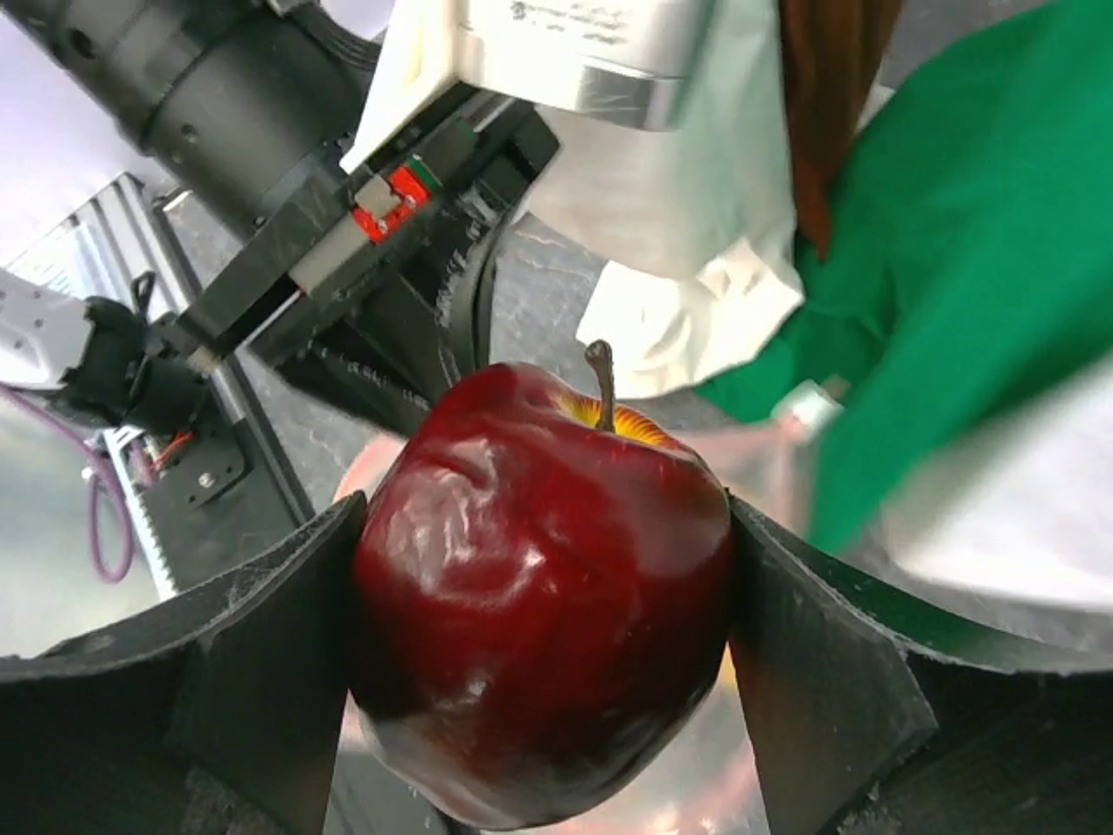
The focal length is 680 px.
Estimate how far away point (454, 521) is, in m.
0.103
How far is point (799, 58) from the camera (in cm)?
33.1
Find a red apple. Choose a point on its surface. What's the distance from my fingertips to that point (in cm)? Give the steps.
Where the fingertips would meet: pixel (544, 514), depth ~ 14.9 cm
Red apple: pixel (538, 644), depth ~ 9.8 cm
Ahead = object depth - fingertip depth = 9.8 - 14.9 = -5.1 cm
Right of the fingertips ~ 0.0 cm
Down from the fingertips ~ 1.2 cm
Distance = sqrt(ahead**2 + right**2 + down**2) = sqrt((-5.1)**2 + 0.0**2 + 1.2**2) = 5.2 cm
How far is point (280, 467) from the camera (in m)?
0.563
